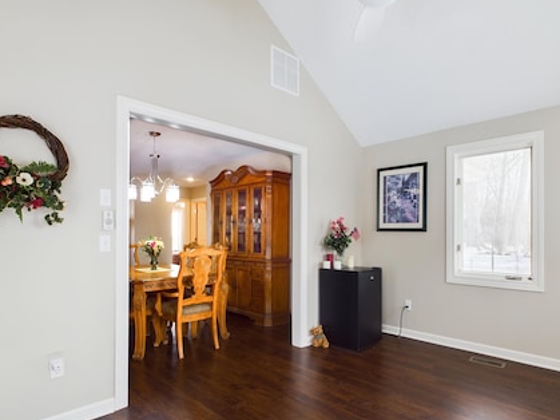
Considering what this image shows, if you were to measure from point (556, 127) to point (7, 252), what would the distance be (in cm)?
447

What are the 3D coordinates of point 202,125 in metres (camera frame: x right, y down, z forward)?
(-0.65, -0.70, 3.13)

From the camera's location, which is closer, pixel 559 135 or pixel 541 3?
pixel 541 3

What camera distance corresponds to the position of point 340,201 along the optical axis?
14.7 feet

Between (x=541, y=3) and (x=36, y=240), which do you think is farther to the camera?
(x=541, y=3)

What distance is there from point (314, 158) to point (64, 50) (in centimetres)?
253

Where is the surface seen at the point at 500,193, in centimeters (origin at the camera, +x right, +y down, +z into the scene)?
(231, -16, 369)

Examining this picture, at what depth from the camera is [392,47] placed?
3.57 m

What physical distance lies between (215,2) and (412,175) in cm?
276

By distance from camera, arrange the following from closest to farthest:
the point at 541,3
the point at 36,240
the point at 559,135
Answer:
the point at 36,240 < the point at 541,3 < the point at 559,135

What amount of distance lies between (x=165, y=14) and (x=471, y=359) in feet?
13.7

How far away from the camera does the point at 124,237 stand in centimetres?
264

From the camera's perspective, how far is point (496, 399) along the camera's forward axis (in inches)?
101

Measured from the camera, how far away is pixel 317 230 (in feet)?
13.6

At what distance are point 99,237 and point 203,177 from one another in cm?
511

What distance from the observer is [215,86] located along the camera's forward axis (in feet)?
10.8

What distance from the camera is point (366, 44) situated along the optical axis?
144 inches

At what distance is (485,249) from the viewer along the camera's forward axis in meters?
3.75

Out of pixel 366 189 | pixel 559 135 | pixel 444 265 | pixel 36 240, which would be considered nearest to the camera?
pixel 36 240

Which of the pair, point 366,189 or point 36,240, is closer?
point 36,240

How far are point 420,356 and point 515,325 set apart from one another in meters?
0.98

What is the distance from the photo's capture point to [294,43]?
4.01 meters

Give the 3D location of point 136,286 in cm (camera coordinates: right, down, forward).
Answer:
(-144, 80, 363)
